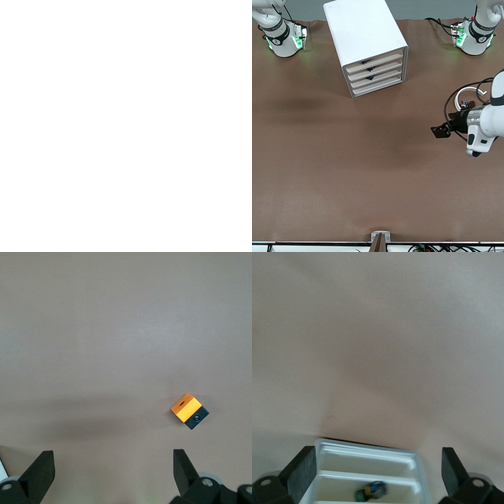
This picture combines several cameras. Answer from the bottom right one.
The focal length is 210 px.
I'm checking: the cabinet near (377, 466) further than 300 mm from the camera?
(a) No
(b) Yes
(b) Yes
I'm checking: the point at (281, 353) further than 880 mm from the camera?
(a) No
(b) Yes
(a) No
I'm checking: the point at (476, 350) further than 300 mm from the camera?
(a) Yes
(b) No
(a) Yes
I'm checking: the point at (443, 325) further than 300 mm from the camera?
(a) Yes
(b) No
(a) Yes
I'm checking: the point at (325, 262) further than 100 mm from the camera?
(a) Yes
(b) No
(a) Yes
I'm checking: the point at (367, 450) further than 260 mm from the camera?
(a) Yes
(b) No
(a) Yes
